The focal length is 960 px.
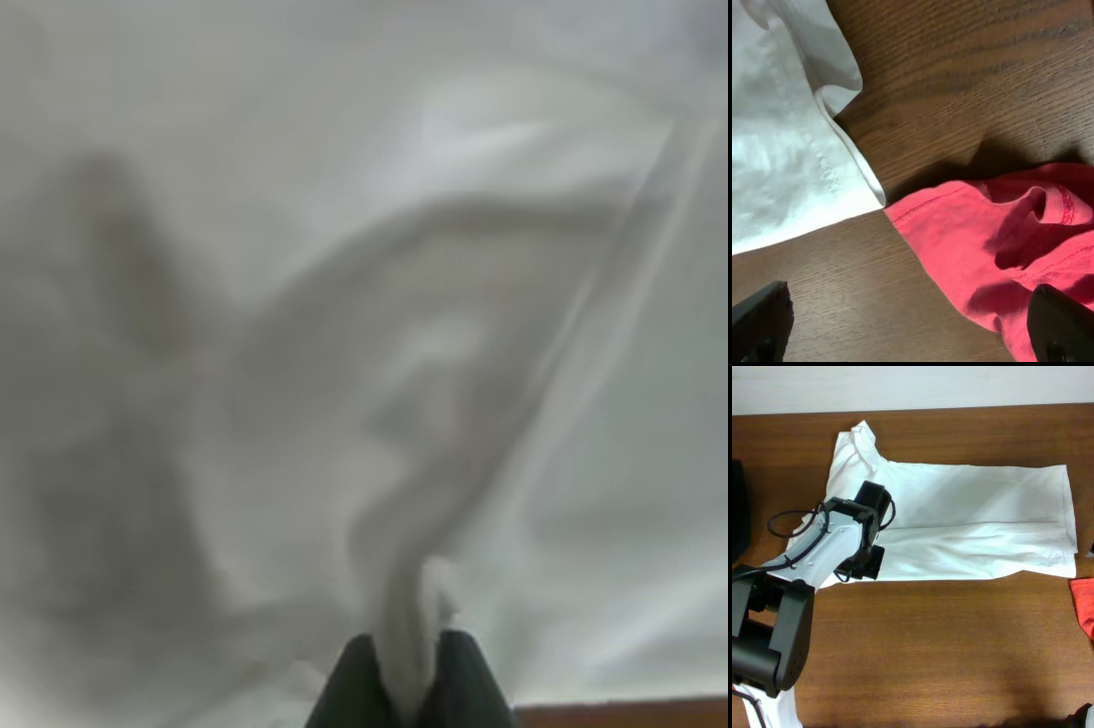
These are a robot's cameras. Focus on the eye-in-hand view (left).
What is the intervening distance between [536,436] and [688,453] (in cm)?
1.6

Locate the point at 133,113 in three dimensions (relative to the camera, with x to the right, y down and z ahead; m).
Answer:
(-0.022, -0.024, 0.094)

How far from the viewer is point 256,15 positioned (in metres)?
0.089

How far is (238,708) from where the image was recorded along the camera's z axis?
11.6cm

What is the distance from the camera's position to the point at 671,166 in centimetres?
8.7

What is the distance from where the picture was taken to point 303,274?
0.096 m

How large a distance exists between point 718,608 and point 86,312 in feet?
0.249

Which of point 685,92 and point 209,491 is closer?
point 685,92

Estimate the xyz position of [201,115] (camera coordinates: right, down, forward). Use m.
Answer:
(-0.016, -0.024, 0.093)

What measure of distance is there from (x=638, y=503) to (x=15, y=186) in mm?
72

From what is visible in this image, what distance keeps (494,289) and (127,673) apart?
0.066 m

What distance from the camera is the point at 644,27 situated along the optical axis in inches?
3.26

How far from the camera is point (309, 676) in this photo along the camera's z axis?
0.367ft

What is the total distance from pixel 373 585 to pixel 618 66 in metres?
0.060

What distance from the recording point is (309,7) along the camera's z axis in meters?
0.088

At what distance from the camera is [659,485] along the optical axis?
3.89 inches

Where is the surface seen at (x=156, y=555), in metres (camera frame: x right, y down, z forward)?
(-0.023, 0.022, 0.111)

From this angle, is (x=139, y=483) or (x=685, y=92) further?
(x=139, y=483)

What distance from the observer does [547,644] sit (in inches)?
4.24

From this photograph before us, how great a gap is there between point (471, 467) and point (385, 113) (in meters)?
0.037

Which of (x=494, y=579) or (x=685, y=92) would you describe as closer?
(x=685, y=92)
